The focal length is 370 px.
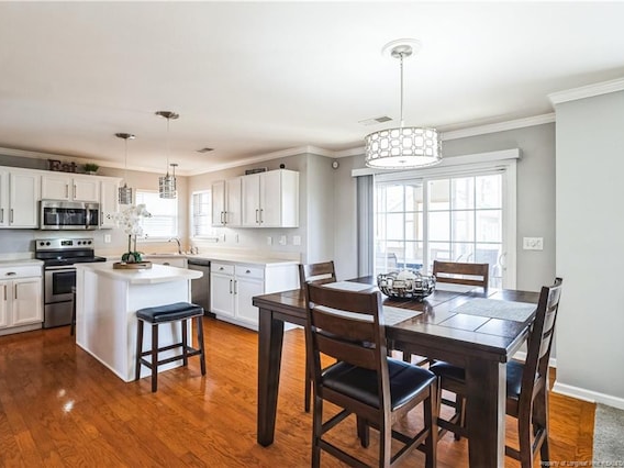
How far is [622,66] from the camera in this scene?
2416 millimetres

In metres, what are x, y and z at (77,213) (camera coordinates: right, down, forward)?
(-3.23, -0.28, 5.00)

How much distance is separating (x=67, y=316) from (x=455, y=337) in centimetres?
495

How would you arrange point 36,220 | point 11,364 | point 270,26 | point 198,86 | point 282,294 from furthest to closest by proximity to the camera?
point 36,220, point 11,364, point 198,86, point 282,294, point 270,26

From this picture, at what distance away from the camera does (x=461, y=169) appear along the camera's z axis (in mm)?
3875

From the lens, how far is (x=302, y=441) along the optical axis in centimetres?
222

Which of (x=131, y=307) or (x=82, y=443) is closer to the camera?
(x=82, y=443)

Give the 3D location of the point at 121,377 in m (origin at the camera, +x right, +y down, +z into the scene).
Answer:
(-1.62, 1.22, 3.09)

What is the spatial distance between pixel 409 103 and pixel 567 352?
235cm

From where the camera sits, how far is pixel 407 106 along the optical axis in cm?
317

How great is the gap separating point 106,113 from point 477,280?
137 inches

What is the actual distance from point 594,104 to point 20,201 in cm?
607

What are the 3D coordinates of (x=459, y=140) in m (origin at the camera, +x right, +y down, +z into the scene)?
(1.57, -1.00, 3.94)

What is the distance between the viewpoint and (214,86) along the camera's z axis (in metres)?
2.72

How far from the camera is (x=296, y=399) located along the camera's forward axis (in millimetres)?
2779

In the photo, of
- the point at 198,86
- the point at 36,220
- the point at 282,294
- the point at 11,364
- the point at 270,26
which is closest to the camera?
the point at 270,26

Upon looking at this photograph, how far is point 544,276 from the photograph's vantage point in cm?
344

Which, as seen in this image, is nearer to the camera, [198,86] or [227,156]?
[198,86]

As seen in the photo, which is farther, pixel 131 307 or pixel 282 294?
pixel 131 307

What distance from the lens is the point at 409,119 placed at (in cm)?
354

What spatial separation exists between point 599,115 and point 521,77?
0.71 m

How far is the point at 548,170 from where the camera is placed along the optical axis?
11.2 ft

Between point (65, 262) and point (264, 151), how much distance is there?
2.96 m
